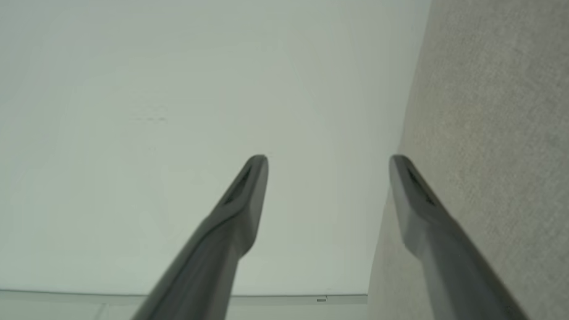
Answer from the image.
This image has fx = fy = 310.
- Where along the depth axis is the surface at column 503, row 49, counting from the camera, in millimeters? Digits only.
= 172
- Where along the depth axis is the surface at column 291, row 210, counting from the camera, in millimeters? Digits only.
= 818
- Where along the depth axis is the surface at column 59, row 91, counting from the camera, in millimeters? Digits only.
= 669
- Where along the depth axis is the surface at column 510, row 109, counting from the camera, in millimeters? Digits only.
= 167
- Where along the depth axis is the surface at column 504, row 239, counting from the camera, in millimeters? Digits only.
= 176
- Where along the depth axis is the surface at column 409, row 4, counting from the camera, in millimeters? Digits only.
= 504
